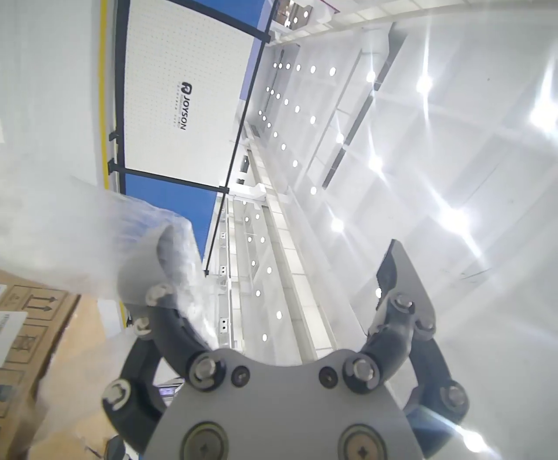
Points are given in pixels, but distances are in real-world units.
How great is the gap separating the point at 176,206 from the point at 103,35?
5.035ft

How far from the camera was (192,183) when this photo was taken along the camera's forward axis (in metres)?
2.262

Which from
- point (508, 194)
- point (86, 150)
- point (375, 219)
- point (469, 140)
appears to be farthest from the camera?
point (375, 219)

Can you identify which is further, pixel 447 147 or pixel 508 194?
pixel 447 147

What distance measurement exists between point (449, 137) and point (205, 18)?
4.922m

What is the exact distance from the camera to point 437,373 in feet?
0.220

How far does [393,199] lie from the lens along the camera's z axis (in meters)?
5.185

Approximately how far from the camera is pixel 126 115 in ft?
5.775

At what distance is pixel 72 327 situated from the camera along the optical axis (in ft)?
0.556

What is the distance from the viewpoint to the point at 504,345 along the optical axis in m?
3.175

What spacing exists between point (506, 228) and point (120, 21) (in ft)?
18.566

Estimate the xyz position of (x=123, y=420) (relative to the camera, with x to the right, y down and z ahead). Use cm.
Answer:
(-4.9, 5.7, 5.7)

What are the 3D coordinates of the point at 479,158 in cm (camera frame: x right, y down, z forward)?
(372.1, -136.2, 376.4)

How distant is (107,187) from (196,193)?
2.692 ft

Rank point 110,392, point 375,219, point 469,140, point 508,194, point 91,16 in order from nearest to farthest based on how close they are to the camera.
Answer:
1. point 110,392
2. point 91,16
3. point 508,194
4. point 469,140
5. point 375,219

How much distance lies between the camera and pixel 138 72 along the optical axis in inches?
63.47

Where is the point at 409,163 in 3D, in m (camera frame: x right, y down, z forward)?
(2.993, -1.593, 4.932)

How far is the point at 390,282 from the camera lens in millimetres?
100

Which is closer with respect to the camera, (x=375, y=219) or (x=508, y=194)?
(x=508, y=194)

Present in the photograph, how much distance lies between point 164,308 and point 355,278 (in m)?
6.177

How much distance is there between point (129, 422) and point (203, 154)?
2.359m

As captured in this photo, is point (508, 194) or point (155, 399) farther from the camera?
point (508, 194)

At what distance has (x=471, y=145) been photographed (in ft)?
12.769
